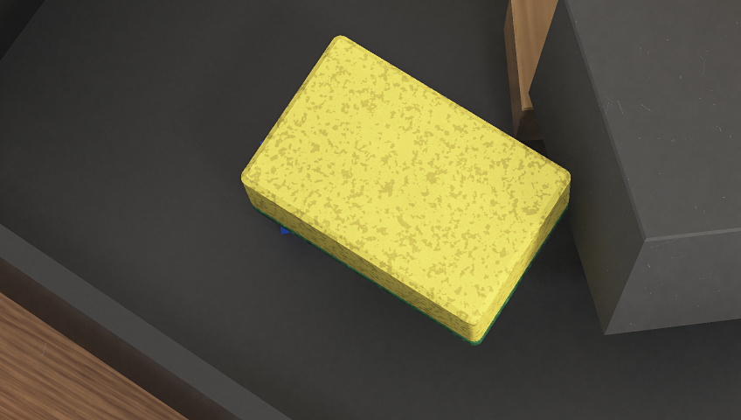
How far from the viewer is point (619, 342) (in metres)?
0.864

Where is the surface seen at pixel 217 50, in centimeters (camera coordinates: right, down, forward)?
(-5.8, -6.0, 88.9)

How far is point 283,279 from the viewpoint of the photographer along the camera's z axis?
869mm

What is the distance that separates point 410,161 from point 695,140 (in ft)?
0.304

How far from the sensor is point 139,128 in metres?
0.882

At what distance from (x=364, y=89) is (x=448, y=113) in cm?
2.9

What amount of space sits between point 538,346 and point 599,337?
2.2 cm

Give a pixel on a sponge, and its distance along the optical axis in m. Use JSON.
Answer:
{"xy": [407, 189], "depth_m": 0.768}

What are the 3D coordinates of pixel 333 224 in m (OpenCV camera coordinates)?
(-0.012, 0.005, 0.767)

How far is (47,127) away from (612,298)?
9.37 inches

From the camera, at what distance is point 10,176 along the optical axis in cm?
87.8

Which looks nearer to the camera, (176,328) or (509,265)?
(509,265)

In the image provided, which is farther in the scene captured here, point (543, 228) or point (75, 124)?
point (75, 124)

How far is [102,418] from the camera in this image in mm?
860

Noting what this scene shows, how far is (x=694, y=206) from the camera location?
743mm

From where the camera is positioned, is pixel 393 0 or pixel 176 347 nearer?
pixel 176 347

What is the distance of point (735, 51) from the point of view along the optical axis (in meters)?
0.781

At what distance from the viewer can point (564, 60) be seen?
790mm
